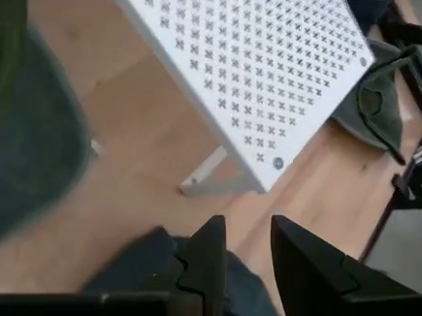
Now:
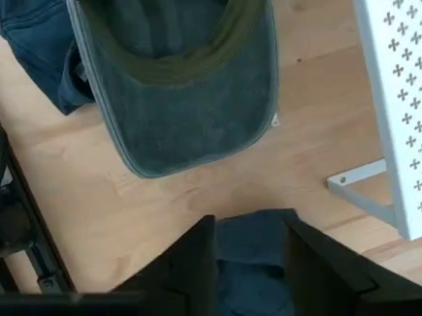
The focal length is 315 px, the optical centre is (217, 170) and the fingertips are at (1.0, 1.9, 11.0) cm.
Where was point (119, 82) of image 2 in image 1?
out of view
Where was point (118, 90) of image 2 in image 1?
out of view
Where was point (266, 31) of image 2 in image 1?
[41, 55]
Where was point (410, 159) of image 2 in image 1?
[230, 119]
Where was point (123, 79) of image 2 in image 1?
out of view
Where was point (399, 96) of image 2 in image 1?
[191, 67]
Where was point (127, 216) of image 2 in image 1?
out of view
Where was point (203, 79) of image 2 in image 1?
out of view
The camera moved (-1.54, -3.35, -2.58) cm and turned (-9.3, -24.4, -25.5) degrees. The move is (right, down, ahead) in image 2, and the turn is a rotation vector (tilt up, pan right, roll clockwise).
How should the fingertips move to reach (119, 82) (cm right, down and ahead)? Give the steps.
Match in image 1: out of view, so can't triangulate
Depth by eye ~ 21.4 cm
Right of the camera = (x - centre x) * depth / focal length = (119 - 217) * 21.4 / 315 = -6.7 cm
Down from the camera = (y - centre y) * depth / focal length = (82 - 170) * 21.4 / 315 = -6.0 cm
From the fingertips = (right, down, depth) - fingertips = (-6.7, -6.0, 21.4) - (1.0, 1.9, 11.0) = (-7.7, -7.9, 10.4) cm
Would the fingertips close on that exact spot? no
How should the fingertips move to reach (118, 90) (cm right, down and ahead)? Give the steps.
Match in image 1: out of view, so can't triangulate
Depth by eye ~ 21.2 cm
Right of the camera = (x - centre x) * depth / focal length = (118 - 217) * 21.2 / 315 = -6.7 cm
Down from the camera = (y - centre y) * depth / focal length = (90 - 170) * 21.2 / 315 = -5.4 cm
From the fingertips = (right, down, depth) - fingertips = (-6.7, -5.4, 21.2) - (1.0, 1.9, 11.0) = (-7.7, -7.3, 10.2) cm
Would the fingertips close on that exact spot? no
